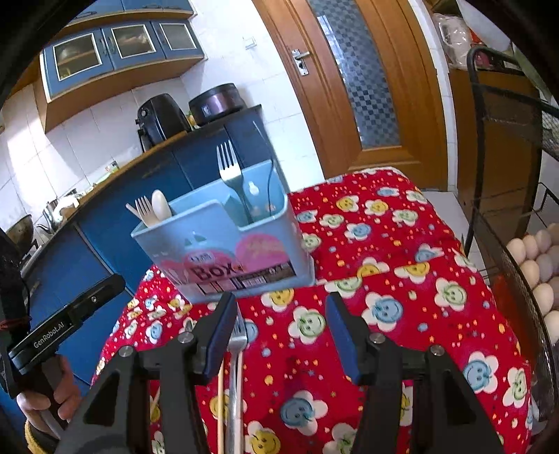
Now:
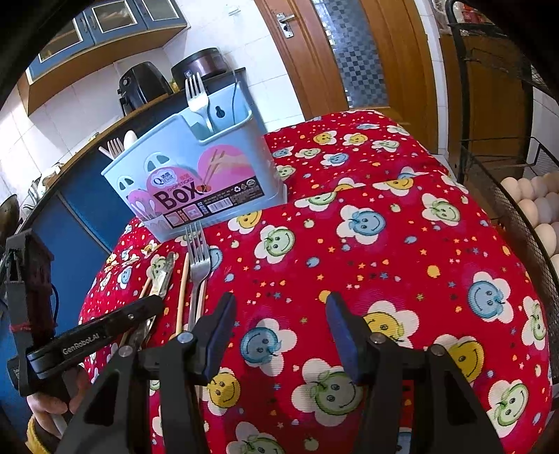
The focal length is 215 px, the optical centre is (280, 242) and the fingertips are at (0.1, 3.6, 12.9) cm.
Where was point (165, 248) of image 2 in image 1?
[197, 312]
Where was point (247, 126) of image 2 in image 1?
[284, 218]
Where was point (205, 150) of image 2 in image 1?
[243, 237]
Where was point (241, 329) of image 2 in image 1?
[280, 398]
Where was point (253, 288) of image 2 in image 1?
[289, 364]
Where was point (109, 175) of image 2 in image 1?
[140, 240]
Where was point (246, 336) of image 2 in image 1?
[284, 404]
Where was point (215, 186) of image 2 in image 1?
[252, 267]
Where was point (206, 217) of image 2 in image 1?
[239, 290]
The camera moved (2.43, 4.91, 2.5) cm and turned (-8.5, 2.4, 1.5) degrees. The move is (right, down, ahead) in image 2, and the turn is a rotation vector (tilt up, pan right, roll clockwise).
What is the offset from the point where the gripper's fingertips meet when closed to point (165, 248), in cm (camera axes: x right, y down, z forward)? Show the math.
Same point in image 1: (197, 312)
Lens distortion: too large to triangulate
Depth ≈ 23.3 cm
Right of the camera ≈ -13.9 cm
Down from the camera ≈ 0.7 cm
From the fingertips = (right, down, depth) − fingertips = (-13.9, 0.7, 23.3) − (0.1, 3.6, 12.9) = (-14.0, -2.9, 10.4) cm
If I closed now, would that point be between the fingertips? no
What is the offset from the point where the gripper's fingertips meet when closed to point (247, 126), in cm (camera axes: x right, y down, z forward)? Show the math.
Same point in image 1: (284, 218)
Lens distortion: too large to triangulate
Depth ≈ 16.8 cm
Right of the camera ≈ -2.9 cm
Down from the camera ≈ -10.2 cm
From the fingertips = (right, down, depth) − fingertips = (-2.9, -10.2, 16.8) − (0.1, 3.6, 12.9) = (-3.0, -13.8, 3.9) cm
If I closed now, would that point be between the fingertips? no
